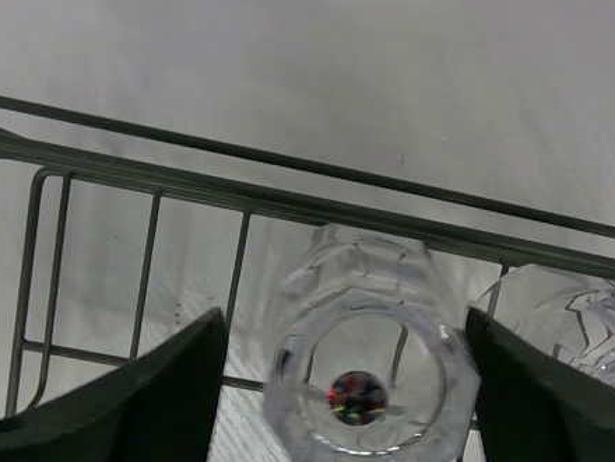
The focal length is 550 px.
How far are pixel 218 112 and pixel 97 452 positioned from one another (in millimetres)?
147

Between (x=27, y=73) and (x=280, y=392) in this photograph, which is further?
(x=27, y=73)

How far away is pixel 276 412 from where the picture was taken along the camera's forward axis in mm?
118

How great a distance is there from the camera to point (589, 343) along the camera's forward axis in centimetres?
12.9

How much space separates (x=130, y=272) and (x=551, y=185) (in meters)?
0.162

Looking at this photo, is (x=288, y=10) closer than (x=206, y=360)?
No

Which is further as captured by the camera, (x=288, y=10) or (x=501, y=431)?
(x=288, y=10)

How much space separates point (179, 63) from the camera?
202 mm

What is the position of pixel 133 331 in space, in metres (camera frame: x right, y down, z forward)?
(-0.066, 0.038, 0.212)

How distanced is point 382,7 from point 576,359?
13.5 centimetres

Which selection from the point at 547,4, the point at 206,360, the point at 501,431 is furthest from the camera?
the point at 547,4

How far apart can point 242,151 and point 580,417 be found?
15.5 centimetres

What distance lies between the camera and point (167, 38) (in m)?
0.201

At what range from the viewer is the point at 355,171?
0.203 m

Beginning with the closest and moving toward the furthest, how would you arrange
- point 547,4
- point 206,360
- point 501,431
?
point 501,431 < point 206,360 < point 547,4

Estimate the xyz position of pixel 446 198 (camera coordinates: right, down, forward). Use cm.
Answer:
(5.2, -1.2, 20.2)

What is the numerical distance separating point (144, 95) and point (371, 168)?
0.283ft

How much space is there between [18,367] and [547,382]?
0.202 m

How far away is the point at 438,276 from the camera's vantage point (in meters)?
0.193

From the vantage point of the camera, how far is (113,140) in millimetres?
206

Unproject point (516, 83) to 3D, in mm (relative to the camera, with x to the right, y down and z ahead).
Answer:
(77, -54, 196)

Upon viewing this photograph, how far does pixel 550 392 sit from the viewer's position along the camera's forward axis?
83 mm

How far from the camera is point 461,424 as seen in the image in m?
0.117
